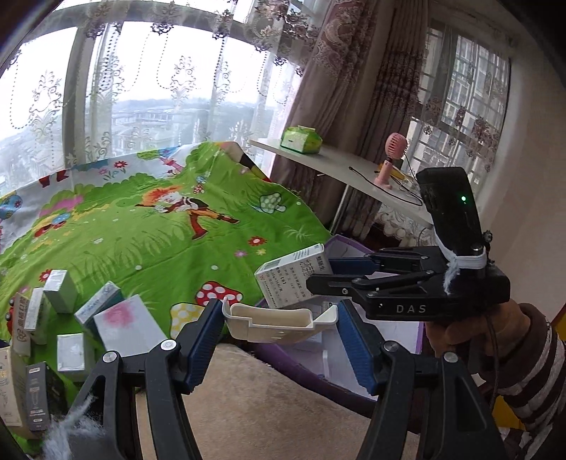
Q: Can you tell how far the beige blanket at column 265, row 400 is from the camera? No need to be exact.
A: around 15 cm
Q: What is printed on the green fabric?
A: cartoon figures, flowers and mushrooms
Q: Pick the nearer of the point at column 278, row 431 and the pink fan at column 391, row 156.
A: the point at column 278, row 431
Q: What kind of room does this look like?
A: a bedroom
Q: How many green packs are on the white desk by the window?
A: There is one green pack on the desk.
